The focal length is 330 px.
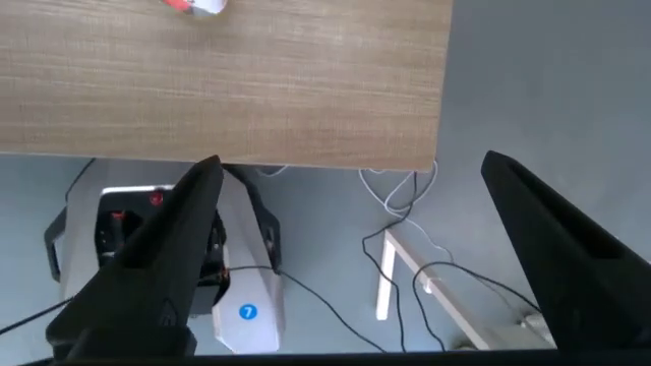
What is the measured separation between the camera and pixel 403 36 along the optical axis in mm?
328

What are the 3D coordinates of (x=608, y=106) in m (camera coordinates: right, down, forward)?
(0.988, -0.259, 1.153)

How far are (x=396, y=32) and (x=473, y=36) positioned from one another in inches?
34.99

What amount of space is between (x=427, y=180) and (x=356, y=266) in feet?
1.22

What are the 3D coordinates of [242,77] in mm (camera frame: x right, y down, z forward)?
(-77, -96, 311)

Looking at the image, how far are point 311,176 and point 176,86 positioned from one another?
0.75 m

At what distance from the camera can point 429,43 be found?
336 mm

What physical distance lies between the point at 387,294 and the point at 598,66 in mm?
1059

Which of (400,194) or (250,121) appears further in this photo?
(400,194)

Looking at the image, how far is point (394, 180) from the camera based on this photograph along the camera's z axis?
1.08 m

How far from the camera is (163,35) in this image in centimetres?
29.4

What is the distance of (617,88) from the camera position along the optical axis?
1148mm

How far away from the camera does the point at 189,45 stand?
299 mm

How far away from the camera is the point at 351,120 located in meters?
0.34

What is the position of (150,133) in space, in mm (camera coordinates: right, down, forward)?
(-163, -44, 308)

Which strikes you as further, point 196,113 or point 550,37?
point 550,37

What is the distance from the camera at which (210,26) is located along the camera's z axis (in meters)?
0.30

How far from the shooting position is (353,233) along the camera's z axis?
1092 mm

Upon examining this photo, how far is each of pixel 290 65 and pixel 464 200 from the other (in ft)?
3.24

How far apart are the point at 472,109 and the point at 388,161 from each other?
2.868 ft

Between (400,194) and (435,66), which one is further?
(400,194)
